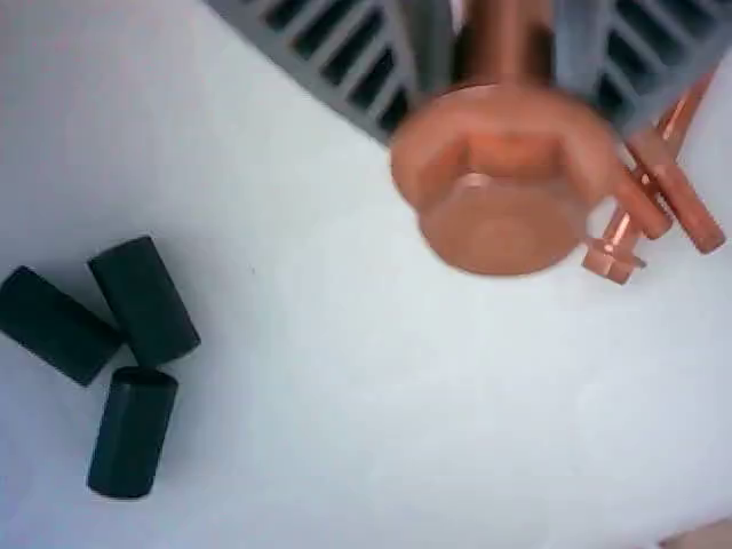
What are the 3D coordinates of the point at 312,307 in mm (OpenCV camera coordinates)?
(-29, 18, 283)

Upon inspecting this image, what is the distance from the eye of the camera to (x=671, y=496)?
0.268 metres

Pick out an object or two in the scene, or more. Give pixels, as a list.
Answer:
- copper bolt (503,173)

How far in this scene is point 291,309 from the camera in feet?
0.928

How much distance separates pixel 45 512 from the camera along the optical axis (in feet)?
0.908

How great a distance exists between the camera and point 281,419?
0.278 m

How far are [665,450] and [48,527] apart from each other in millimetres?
329

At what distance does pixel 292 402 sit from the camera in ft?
0.914

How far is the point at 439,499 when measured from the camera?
27.1 cm

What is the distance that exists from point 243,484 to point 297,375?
63mm

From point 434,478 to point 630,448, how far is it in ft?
0.339

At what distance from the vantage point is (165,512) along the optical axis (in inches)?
10.81

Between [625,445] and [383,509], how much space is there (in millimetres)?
130

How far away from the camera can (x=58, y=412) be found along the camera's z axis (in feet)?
0.922

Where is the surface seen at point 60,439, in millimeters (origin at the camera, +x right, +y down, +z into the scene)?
(-165, 89, 280)
